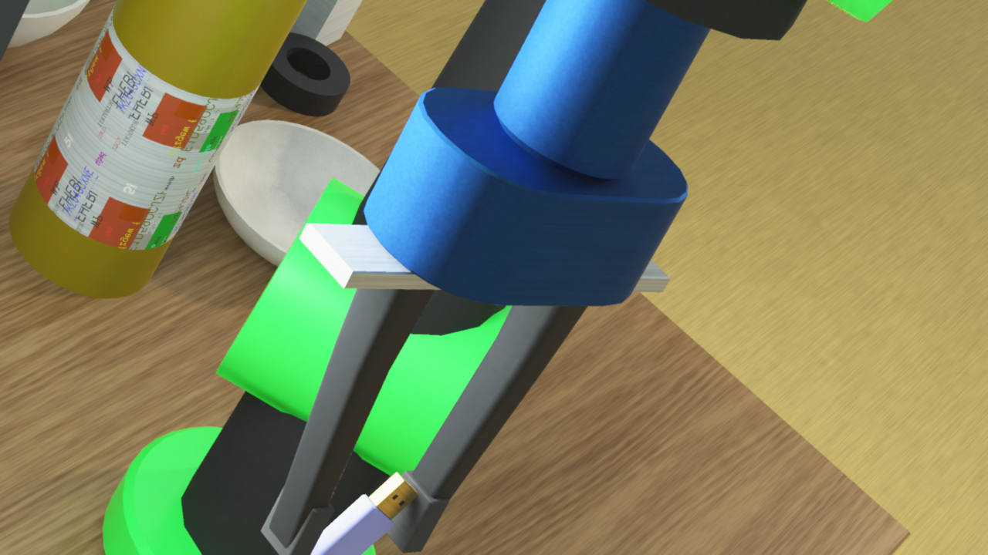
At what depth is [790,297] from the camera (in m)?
2.952

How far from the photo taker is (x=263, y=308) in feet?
3.656

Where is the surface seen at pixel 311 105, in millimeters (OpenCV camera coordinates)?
(-119, -112, 1595)

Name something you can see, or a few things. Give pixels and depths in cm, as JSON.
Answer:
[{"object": "USB stick", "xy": [366, 519], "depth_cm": 75.6}]

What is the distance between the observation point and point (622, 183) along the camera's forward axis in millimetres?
697

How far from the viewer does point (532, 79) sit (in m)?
0.678

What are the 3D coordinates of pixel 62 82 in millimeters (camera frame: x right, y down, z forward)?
(-264, -120, 1499)

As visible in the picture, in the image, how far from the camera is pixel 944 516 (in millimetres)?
2775

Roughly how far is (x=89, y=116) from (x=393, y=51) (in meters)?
1.620

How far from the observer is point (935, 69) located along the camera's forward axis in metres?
3.600

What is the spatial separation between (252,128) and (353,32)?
4.633ft

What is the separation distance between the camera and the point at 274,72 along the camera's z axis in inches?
62.51

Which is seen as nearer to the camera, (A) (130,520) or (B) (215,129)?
(A) (130,520)

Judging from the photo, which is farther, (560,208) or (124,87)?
(124,87)

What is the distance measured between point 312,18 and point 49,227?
34.5 centimetres

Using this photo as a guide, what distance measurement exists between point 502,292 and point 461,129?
0.154ft

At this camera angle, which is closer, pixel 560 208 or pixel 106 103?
pixel 560 208

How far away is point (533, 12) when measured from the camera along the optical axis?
103.9cm
